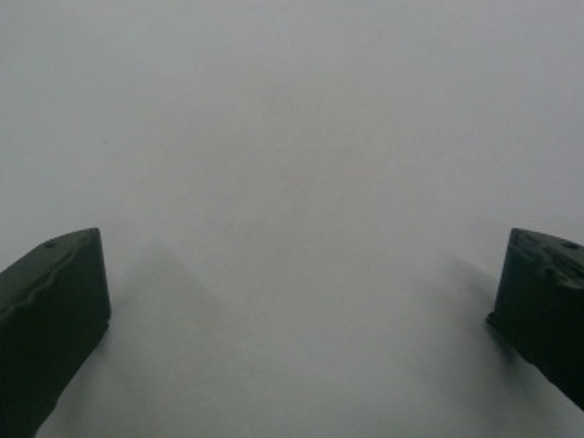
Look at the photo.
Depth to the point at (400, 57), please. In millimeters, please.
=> I'd say 143 mm.
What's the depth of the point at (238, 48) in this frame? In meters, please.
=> Roughly 0.140 m.
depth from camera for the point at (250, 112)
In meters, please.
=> I'd estimate 0.128 m.
